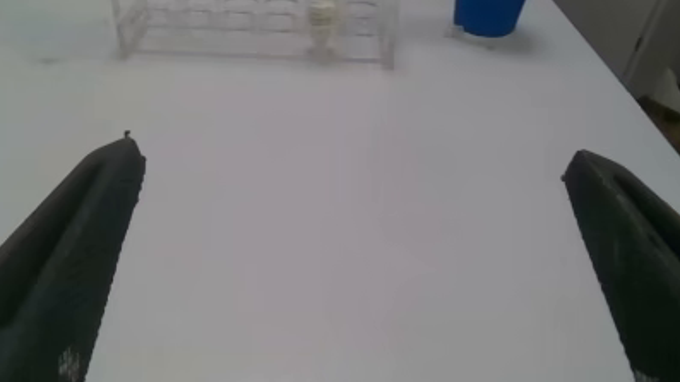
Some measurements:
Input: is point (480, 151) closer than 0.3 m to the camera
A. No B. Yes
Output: A. No
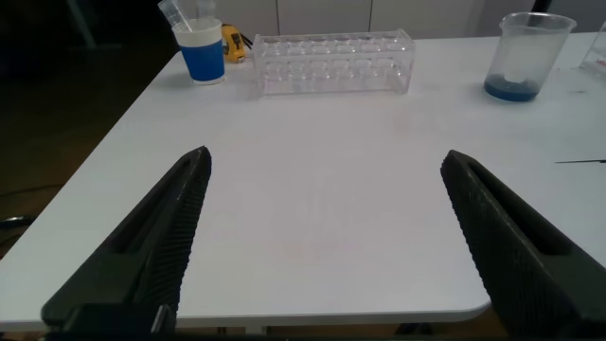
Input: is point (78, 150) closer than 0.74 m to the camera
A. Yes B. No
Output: B. No
